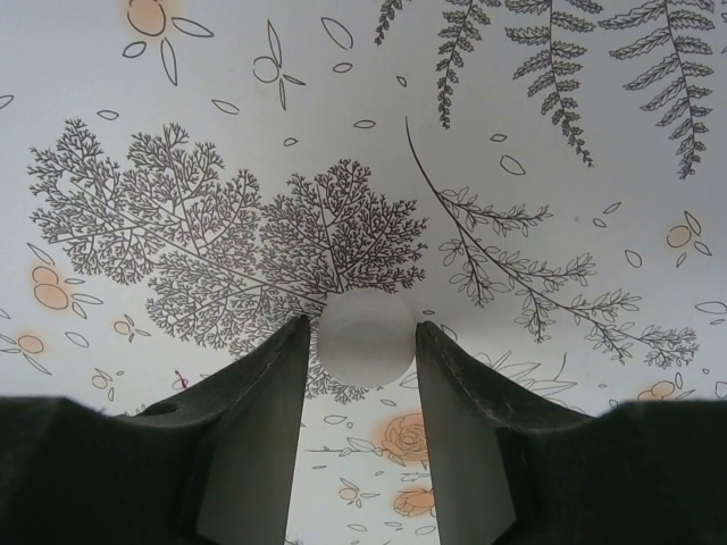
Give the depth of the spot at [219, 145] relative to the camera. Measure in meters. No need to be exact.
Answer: approximately 0.13 m
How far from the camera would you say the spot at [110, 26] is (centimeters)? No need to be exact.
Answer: approximately 11 cm
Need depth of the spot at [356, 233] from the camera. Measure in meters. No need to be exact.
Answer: approximately 0.14 m
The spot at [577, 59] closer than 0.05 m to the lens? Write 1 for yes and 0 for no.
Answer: 0
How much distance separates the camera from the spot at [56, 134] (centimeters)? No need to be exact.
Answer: approximately 13 cm
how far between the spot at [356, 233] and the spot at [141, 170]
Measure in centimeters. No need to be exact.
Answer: approximately 7 cm
